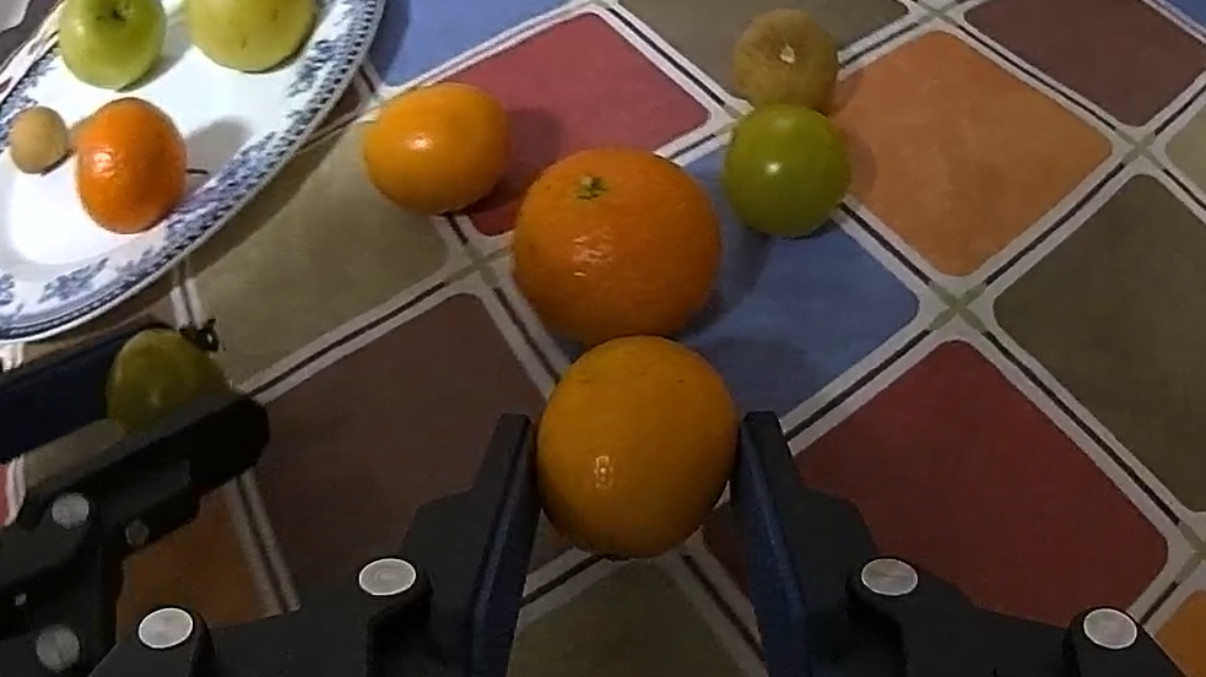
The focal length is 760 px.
1. If you stood where the camera is, facing the same way, which way, left or right, would you turn your head to look straight at the plate at (21,264)?
left
2. For a time-of-flight sensor at the lens, would the small brown fruit at (784,53) or the small orange citrus at (634,436) return its echo later? Answer the small orange citrus at (634,436) or the small brown fruit at (784,53).
the small brown fruit
3. Which border of the image, right or left, is farther from the small brown fruit at (784,53)?
left
4. Sliding the small brown fruit at (784,53) straight sideways out of the frame, which way is the shorter trip, right or left?
right
